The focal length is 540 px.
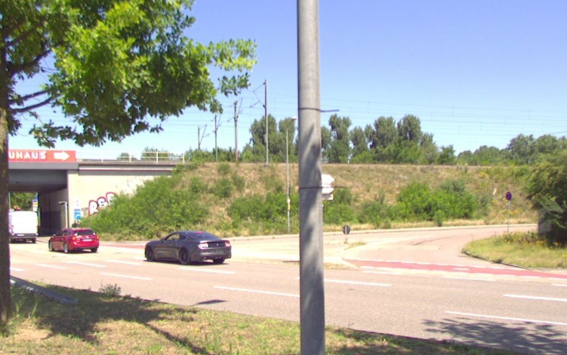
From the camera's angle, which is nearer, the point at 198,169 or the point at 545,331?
the point at 545,331

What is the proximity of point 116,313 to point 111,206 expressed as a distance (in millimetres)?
43678

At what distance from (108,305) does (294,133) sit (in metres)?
6.60

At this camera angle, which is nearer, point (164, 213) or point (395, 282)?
point (395, 282)

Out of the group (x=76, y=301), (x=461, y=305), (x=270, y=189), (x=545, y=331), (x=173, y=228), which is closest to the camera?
(x=545, y=331)

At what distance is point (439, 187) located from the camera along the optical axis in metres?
58.3

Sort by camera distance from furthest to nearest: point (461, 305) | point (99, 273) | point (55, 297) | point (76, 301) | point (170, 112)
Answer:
point (99, 273) > point (461, 305) > point (55, 297) > point (76, 301) > point (170, 112)

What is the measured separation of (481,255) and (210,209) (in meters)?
24.5

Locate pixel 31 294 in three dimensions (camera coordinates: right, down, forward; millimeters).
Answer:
(-5183, 2320, 10621)

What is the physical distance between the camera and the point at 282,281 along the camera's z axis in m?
15.5

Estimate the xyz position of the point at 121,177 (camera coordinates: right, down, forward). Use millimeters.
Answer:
(-15363, -40, 50518)

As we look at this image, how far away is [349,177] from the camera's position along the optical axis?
188 feet

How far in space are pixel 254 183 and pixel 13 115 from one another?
44402 mm

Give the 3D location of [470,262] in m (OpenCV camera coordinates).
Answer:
(8.24, 3.66, 24.48)

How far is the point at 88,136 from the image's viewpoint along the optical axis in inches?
259

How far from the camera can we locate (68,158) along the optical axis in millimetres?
48637

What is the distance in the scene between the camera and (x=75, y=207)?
47.7 meters

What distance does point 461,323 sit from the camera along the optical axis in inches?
340

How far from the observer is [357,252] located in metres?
29.6

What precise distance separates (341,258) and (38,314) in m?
18.7

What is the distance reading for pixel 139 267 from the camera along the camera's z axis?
21.8m

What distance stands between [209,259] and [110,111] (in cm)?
1336

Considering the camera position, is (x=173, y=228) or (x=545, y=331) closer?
(x=545, y=331)
